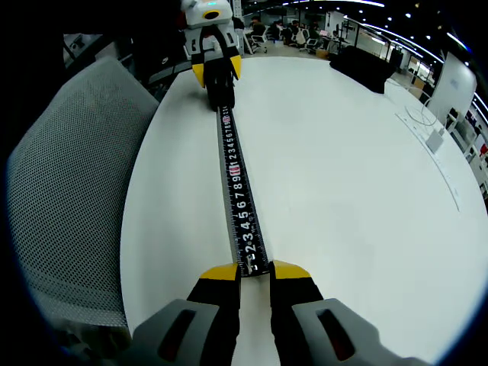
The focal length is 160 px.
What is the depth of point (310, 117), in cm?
23.0
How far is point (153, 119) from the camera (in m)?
0.27
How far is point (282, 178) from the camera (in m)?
0.17
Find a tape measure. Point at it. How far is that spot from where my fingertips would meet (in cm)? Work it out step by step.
Where the fingertips would meet: pixel (254, 261), depth ≈ 12.5 cm
Tape measure: pixel (242, 223), depth ≈ 13.7 cm
Ahead = object depth - fingertip depth = 13.7 - 12.5 = 1.2 cm
Right of the fingertips ≈ -1.0 cm
Down from the fingertips ≈ -3.1 cm
Distance = √(ahead² + right² + down²) = √(1.2² + (-1.0)² + (-3.1)²) = 3.5 cm
